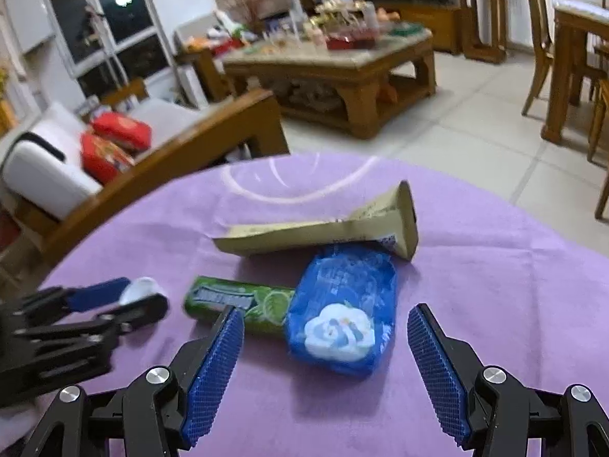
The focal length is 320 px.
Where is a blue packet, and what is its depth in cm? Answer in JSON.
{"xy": [341, 310], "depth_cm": 15.6}
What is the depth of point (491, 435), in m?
0.051
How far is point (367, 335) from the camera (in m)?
0.148
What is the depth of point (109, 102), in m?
2.084
